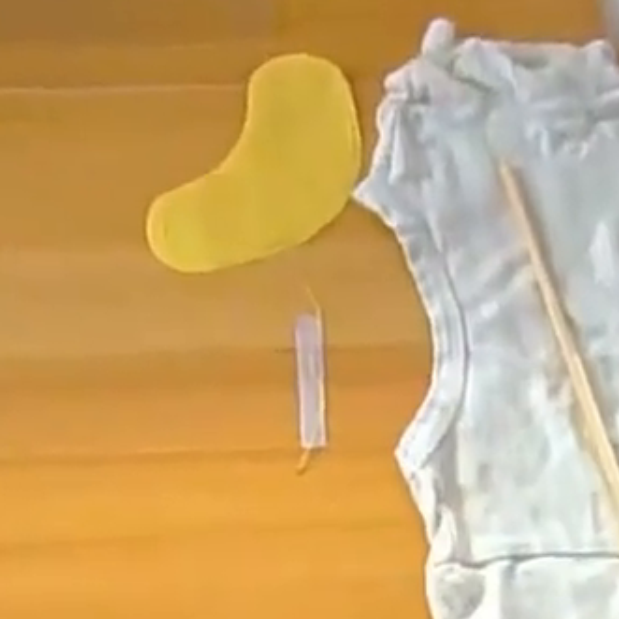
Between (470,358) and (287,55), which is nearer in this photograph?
(470,358)

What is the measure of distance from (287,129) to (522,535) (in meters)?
0.218

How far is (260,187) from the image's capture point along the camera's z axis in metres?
0.570

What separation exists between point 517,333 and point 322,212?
109 mm

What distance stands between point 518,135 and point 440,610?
22.8cm

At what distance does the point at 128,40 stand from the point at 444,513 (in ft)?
0.858

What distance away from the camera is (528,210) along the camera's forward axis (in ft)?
1.809

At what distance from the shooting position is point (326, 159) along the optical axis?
0.578m

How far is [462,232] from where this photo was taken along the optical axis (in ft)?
1.784

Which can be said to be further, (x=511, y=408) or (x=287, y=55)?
(x=287, y=55)

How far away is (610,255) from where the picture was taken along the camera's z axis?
540 millimetres

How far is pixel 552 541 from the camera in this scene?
18.56 inches

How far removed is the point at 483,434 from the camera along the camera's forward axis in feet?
1.621

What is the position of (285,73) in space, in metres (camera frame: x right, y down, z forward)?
(-0.011, -0.107, 0.586)

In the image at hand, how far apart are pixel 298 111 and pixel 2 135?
0.431ft

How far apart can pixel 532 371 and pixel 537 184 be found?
0.310 ft

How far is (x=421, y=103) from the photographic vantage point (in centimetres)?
57.9

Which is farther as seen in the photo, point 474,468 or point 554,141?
point 554,141

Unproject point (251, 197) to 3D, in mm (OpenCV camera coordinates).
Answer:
(-25, -50, 568)

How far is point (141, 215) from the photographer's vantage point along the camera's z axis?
1.809 ft

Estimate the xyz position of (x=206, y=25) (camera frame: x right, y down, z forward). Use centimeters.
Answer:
(-4.7, -13.0, 59.4)
